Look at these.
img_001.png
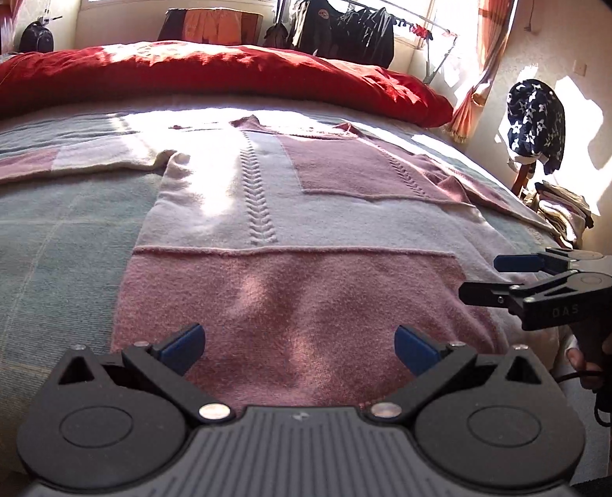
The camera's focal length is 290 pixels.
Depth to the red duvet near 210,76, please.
about 25.4 inches
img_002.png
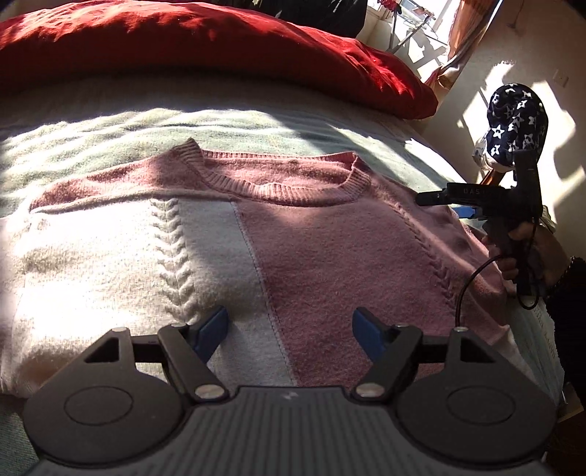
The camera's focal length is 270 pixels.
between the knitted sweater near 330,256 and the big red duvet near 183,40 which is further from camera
the big red duvet
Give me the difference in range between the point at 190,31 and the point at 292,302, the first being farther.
about 7.1 inches
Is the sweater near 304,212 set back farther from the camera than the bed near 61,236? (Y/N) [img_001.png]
Y
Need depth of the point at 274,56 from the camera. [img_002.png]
about 17.8 inches
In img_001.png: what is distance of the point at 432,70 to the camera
about 82.3 inches
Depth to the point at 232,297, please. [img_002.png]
about 6.3 inches
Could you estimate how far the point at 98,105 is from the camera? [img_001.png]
about 20.6 inches
